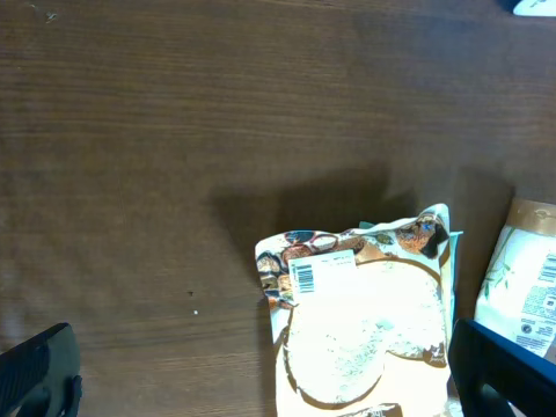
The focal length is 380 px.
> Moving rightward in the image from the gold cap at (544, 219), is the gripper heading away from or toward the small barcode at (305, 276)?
Away from.
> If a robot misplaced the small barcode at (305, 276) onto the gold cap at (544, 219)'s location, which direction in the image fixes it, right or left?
Left.
